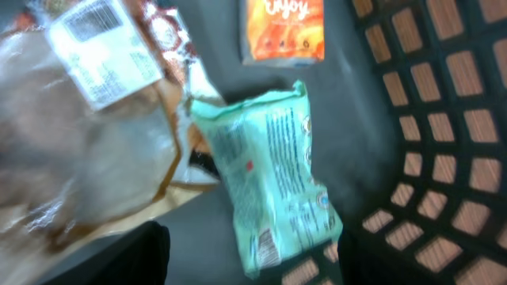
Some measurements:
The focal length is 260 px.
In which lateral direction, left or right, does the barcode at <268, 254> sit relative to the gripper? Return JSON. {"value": "right"}
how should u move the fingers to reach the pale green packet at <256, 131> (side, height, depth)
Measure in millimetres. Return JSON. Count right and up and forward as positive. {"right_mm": 2, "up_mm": 10, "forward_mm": 74}
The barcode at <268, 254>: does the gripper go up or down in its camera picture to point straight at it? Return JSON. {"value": "down"}
